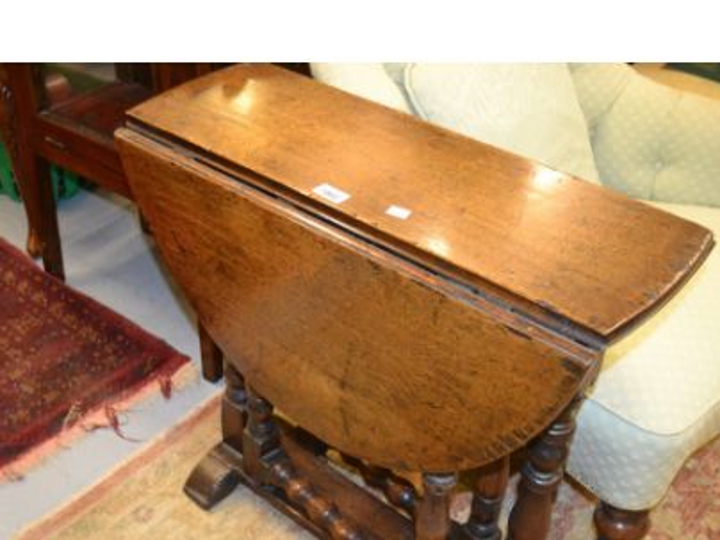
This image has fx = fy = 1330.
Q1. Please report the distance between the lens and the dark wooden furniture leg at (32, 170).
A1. About 9.5 ft

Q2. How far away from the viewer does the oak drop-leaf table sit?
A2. About 6.1 ft

